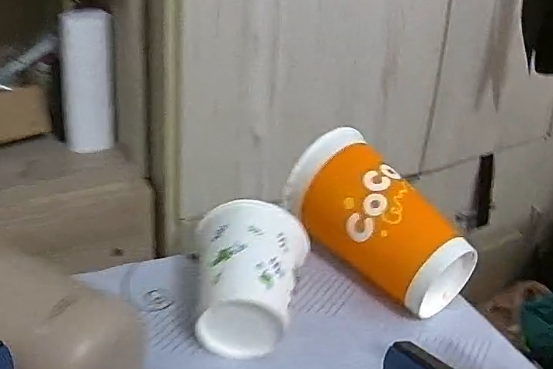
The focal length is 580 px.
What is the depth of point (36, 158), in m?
0.717
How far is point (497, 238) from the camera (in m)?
1.014
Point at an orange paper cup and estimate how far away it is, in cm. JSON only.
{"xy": [355, 206], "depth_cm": 38.1}
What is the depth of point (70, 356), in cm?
25.5
